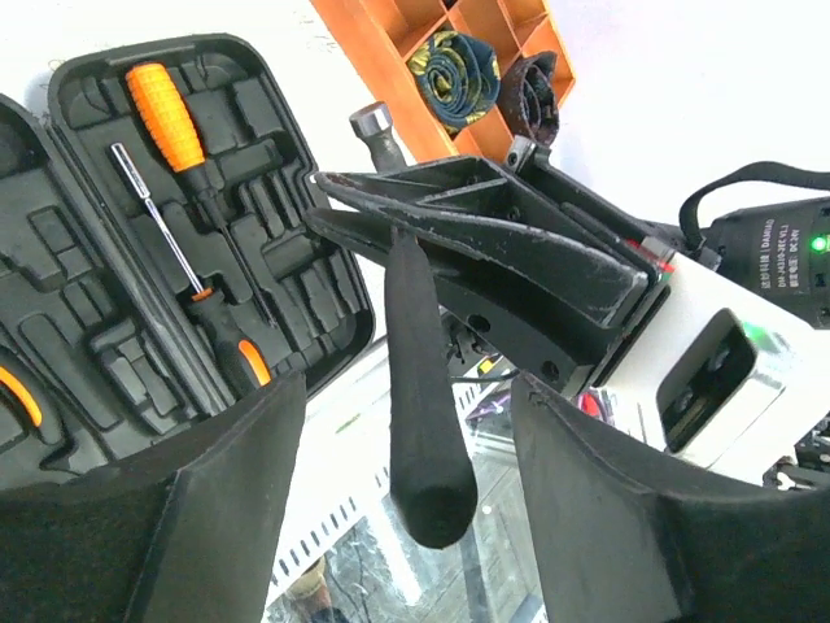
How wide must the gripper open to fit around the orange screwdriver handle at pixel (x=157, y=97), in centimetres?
2.8 centimetres.
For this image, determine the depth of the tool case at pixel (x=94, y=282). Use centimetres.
30.3 centimetres.
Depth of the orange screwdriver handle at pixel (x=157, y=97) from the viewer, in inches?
12.0 inches.
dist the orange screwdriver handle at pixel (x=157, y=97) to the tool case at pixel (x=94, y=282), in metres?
0.119 metres.
